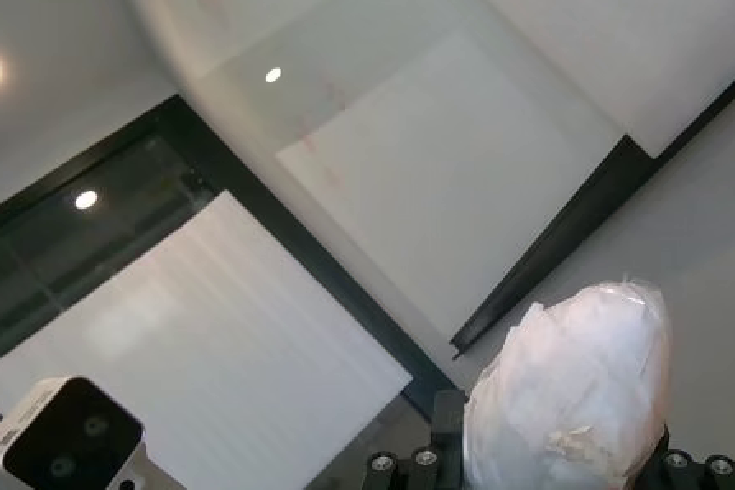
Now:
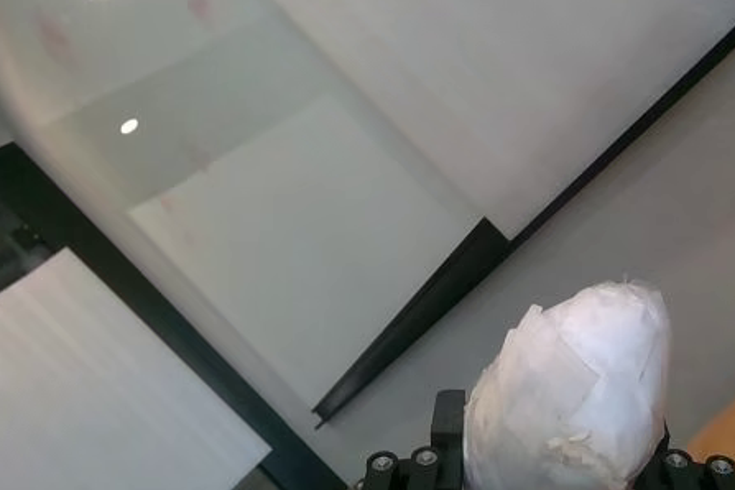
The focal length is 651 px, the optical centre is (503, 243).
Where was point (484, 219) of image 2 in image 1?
[625, 137]
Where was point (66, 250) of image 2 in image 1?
[225, 193]
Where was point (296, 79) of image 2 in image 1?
[427, 6]
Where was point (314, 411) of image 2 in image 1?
[451, 343]
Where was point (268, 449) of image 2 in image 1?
[410, 378]
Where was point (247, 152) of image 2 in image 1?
[381, 87]
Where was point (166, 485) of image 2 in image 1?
[321, 408]
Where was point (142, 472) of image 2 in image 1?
[300, 395]
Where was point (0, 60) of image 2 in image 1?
[162, 17]
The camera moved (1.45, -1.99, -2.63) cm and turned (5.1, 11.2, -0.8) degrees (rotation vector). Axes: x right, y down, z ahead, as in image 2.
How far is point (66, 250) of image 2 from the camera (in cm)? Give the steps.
Same point in image 1: (225, 193)
Lens distortion: small
Corrected for the turn = (225, 193) rotated by (-5.1, -11.2, 0.8) degrees = (60, 244)
Disparity in x = 60 - 66 = -6 px, too small to triangulate
Depth by eye: about 217.2 cm
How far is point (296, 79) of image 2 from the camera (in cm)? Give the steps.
Same point in image 1: (427, 6)
Lens distortion: small
Corrected for the turn = (427, 6) rotated by (-5.1, -11.2, 0.8) degrees = (300, 59)
Disparity in y = 59 - 79 = -20 px
Pixels from centre = 59 - 243 = -184 px
Depth = (focal length * move down - pixels from centre * move ahead) / disparity = (651 * (-1.99) - (-184) * (-2.63)) / (-20) = (-1295.49 - 483.92) / (-20) = -1779.41 / (-20) = 89.0 cm
